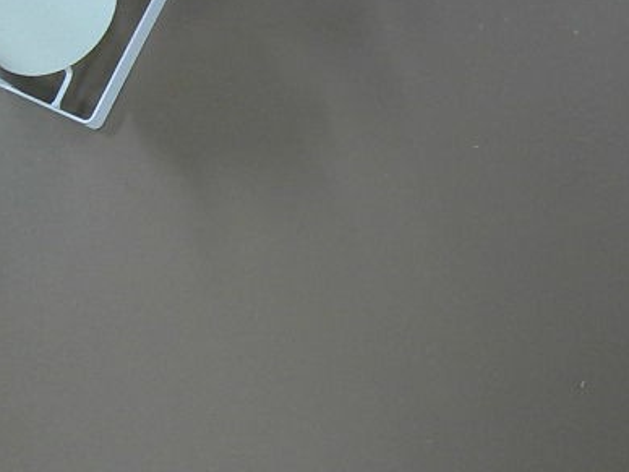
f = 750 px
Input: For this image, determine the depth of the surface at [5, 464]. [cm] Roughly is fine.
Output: That's 43 cm.
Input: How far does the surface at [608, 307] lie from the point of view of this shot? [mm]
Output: I'd estimate 410 mm.
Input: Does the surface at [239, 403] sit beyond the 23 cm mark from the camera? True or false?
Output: true
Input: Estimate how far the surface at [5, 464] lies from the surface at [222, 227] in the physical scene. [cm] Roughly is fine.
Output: Approximately 18 cm.
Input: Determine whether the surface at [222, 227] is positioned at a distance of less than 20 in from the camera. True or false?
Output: true
